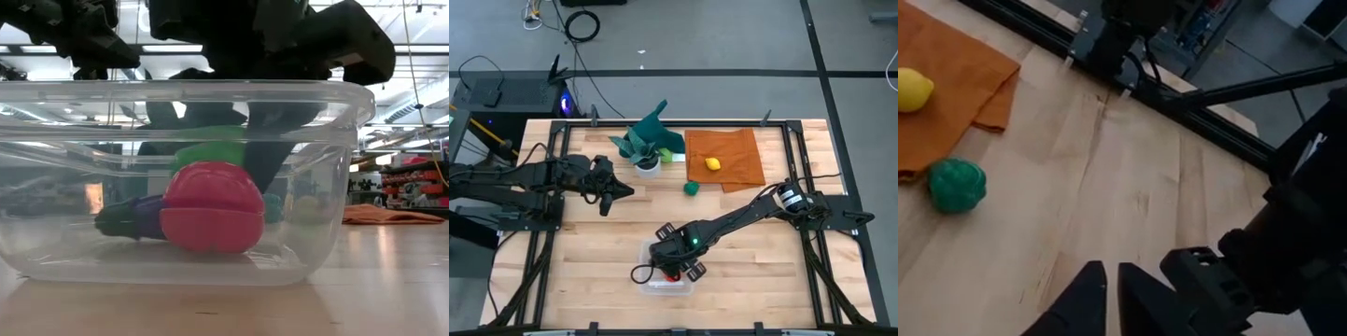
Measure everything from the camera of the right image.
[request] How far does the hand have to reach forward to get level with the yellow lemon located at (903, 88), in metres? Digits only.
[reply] 0.300
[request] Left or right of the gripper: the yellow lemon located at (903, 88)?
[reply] left
